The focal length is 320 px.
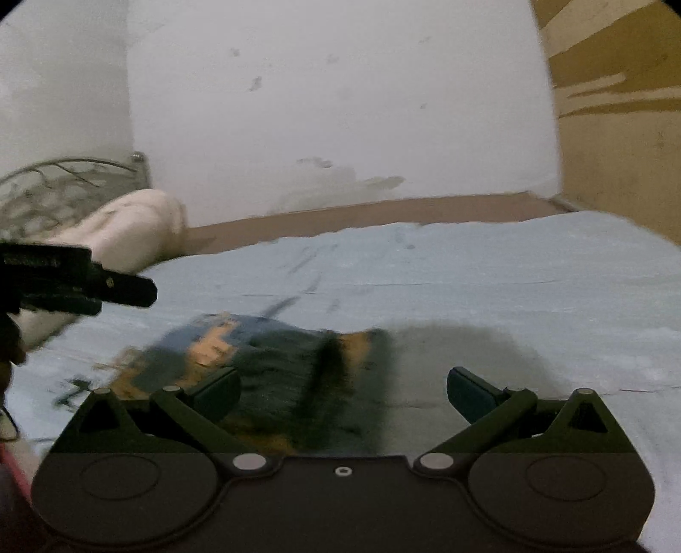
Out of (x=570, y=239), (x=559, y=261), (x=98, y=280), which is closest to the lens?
(x=98, y=280)

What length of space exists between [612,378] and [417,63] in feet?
4.599

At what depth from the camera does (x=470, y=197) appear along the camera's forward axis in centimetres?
121.7

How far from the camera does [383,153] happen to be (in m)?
1.335

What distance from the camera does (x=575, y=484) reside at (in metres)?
0.037

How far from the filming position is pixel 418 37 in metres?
1.078

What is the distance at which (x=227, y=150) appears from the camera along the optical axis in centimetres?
151.8

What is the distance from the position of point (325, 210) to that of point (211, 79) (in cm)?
99.6

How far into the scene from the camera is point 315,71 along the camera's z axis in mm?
1257

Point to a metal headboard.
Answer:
(50, 187)

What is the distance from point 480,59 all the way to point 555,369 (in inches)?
54.97

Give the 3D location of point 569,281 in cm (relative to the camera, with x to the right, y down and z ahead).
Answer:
(27.1, 0.2, 30.9)

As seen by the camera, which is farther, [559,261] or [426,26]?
[426,26]

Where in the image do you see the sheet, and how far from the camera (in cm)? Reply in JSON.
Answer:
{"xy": [490, 276], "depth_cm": 36.1}

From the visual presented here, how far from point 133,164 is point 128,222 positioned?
4.058ft

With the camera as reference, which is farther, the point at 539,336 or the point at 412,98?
the point at 412,98

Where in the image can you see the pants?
[263,366]

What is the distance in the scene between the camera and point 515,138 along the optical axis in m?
1.135

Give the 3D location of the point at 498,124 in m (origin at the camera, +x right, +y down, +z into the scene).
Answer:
(0.667, -0.659, 1.135)

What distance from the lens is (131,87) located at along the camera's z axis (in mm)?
1501
